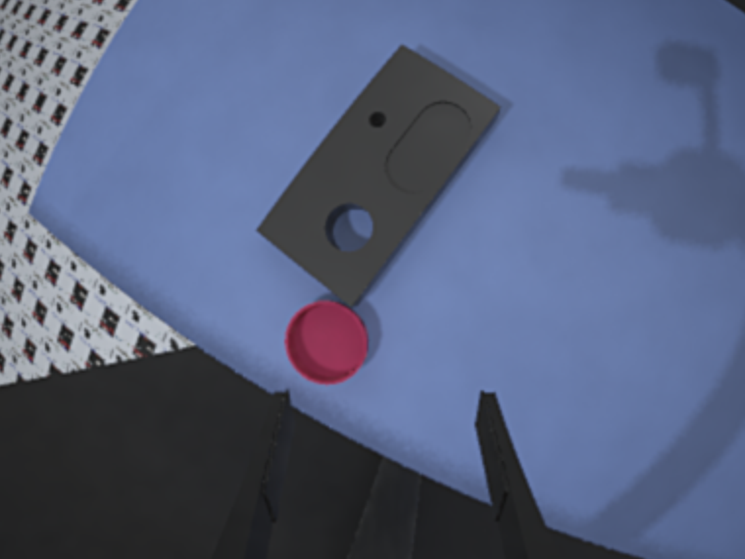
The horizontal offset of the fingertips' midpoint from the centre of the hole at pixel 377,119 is 18 cm.
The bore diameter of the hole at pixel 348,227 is 4 cm.
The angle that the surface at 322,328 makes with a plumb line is 90 deg.
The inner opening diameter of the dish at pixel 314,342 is 7 cm.
